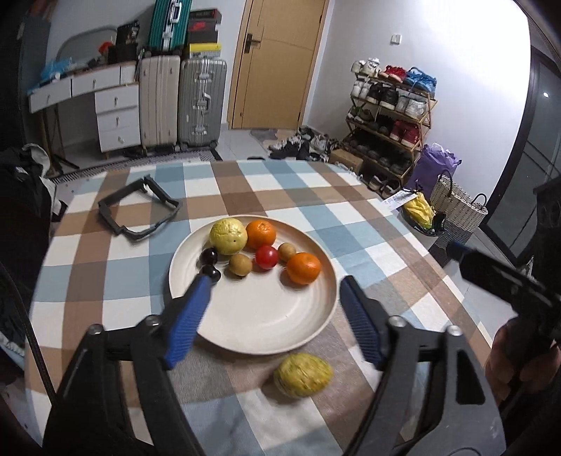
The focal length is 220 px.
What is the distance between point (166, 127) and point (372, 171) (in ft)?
6.00

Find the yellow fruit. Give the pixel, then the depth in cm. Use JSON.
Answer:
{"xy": [303, 374], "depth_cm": 16.3}

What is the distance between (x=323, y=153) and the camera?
2.11 m

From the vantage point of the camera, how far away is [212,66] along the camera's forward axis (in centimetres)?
132.8

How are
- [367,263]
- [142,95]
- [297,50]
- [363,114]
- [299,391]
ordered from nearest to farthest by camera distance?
[299,391]
[367,263]
[142,95]
[363,114]
[297,50]

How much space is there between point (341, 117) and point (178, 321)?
277.2 cm

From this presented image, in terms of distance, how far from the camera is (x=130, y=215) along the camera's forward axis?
1.145 ft

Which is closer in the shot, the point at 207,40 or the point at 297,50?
the point at 207,40

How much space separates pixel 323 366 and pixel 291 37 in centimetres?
309.2

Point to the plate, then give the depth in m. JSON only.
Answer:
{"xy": [316, 326], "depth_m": 0.235}

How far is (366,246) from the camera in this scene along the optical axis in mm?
404

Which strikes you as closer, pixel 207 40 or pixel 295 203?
pixel 295 203

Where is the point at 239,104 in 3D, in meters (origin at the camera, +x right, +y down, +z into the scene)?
(-0.451, -1.455, 2.410)

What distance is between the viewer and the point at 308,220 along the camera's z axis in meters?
0.44

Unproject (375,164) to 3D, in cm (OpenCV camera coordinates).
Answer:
(87.4, -48.8, 169.7)

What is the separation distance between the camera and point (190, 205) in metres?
0.41

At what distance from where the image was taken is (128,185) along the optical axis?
374 mm

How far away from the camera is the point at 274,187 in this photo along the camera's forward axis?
51.5 centimetres

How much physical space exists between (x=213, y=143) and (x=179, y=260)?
1697 millimetres
